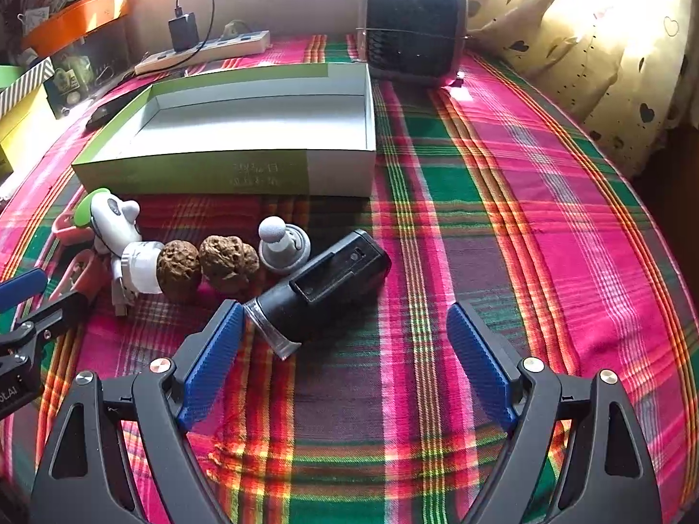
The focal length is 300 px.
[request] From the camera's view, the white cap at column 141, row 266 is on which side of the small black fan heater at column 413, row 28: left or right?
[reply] left
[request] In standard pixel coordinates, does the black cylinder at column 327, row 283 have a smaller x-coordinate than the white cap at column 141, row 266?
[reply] no
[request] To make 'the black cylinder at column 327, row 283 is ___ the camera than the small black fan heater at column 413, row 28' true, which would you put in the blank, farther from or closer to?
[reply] closer to
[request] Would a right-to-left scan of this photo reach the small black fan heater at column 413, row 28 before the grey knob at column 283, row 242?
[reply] yes
